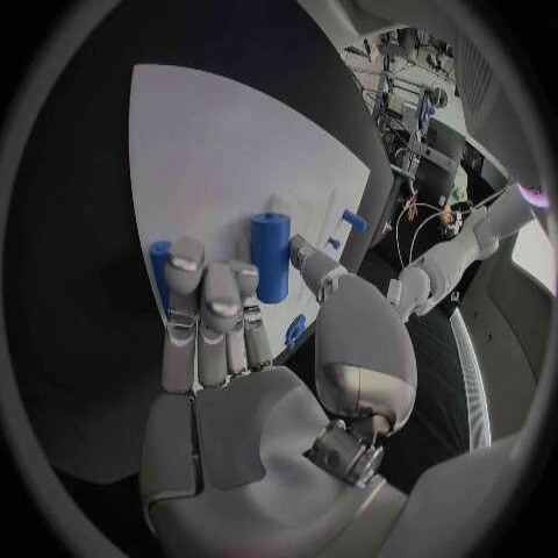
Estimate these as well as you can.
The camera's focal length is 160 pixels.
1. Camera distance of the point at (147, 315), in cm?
Estimated at 10.0 cm.
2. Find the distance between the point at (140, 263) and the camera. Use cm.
8.2 cm, roughly.
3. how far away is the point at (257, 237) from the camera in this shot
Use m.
Depth: 0.126 m.
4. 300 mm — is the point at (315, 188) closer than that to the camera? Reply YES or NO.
YES.
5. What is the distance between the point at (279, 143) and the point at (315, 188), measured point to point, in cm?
They're about 7.6 cm apart.
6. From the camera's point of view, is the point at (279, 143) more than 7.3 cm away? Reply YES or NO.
YES.
